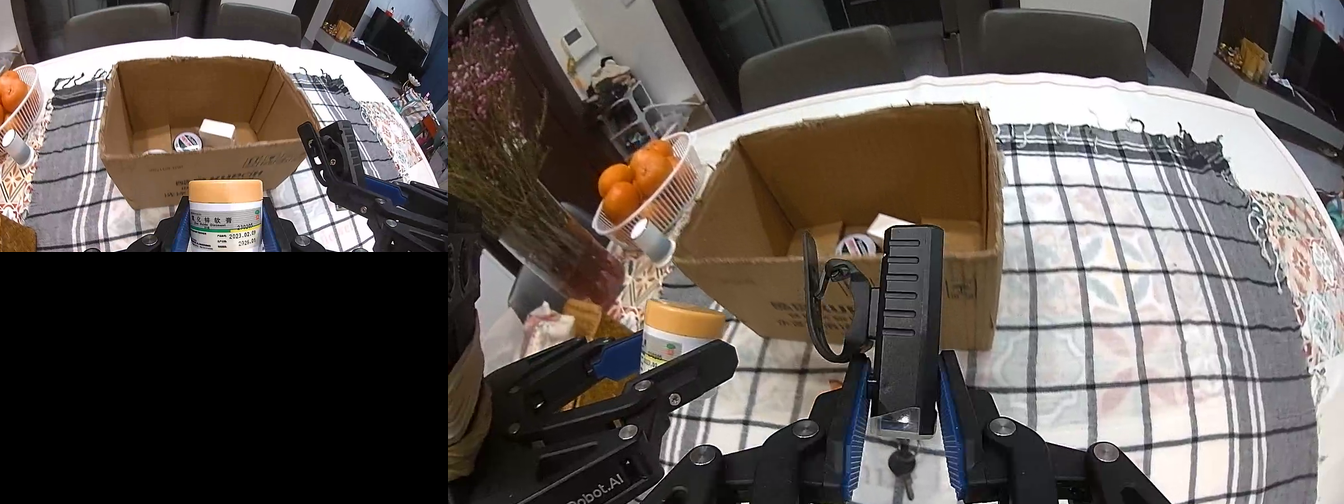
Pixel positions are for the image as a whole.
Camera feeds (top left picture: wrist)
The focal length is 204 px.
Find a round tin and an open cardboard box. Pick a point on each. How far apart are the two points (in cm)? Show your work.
Round tin: pixel (187, 141), depth ~ 32.1 cm
Open cardboard box: pixel (194, 175), depth ~ 20.4 cm
Offset across the image ~ 4.9 cm
Depth offset = 32.1 - 20.4 = 11.7 cm
Straight-line distance = sqrt(offset across the image**2 + depth offset**2) = sqrt(4.9**2 + 11.7**2) = 12.7 cm
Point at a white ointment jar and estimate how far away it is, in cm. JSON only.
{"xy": [226, 225], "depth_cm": 8.8}
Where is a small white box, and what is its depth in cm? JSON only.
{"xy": [218, 133], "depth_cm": 30.7}
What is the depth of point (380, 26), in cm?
202.7
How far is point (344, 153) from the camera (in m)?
0.134
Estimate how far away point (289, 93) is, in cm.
26.4
